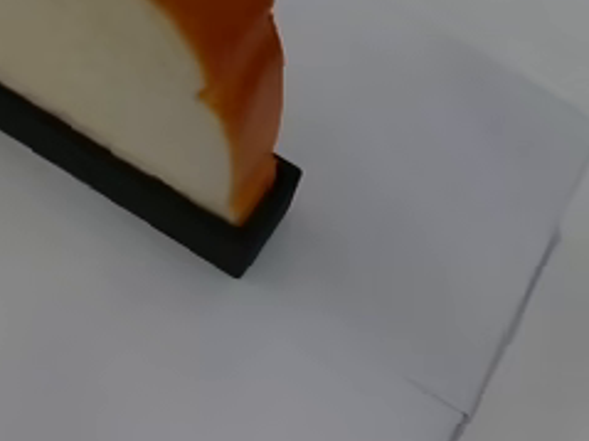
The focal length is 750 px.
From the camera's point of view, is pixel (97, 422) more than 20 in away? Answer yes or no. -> no
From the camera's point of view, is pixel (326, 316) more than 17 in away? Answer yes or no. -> no
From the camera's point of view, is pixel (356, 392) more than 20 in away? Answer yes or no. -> no
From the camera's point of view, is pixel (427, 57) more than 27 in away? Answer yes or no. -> no
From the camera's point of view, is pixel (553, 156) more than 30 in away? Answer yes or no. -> no
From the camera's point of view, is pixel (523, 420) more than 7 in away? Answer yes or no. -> yes
